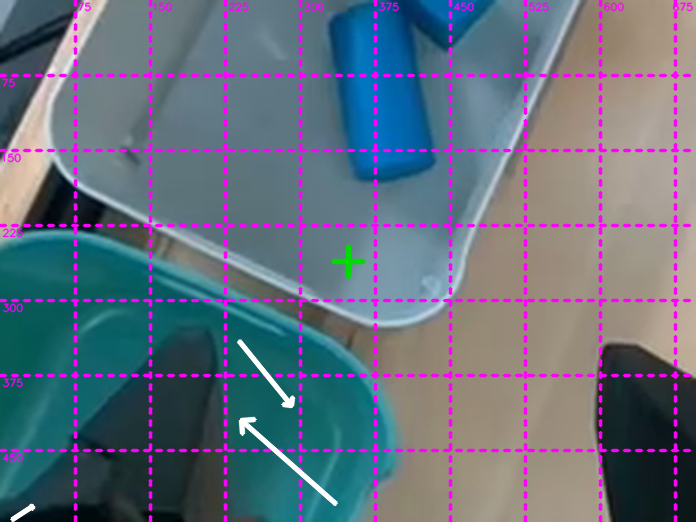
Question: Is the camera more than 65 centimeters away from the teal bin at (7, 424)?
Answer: No.

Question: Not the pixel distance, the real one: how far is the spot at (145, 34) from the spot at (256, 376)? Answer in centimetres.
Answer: 13.0

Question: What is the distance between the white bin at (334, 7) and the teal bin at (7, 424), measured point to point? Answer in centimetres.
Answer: 19.9

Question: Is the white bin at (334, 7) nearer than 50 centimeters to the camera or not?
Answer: Yes.

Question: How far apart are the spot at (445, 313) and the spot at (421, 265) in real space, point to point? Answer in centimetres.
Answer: 2.0

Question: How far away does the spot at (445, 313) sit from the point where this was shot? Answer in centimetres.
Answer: 36.6

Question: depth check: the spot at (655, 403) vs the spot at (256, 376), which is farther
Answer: spot at (256, 376)

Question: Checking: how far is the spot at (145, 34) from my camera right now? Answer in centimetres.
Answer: 34.8

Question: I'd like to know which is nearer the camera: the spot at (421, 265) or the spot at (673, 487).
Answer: spot at (673, 487)

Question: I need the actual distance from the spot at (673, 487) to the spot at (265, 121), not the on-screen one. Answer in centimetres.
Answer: 30.7

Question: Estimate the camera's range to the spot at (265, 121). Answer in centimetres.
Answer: 37.6

